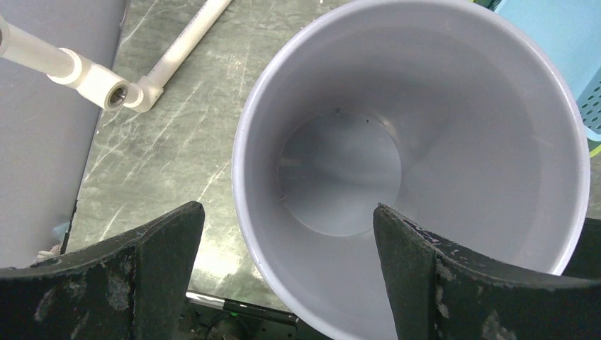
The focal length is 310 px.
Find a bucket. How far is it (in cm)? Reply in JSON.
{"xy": [409, 113], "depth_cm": 39.5}
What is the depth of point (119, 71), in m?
0.458
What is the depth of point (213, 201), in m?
0.466
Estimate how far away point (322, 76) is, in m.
0.305
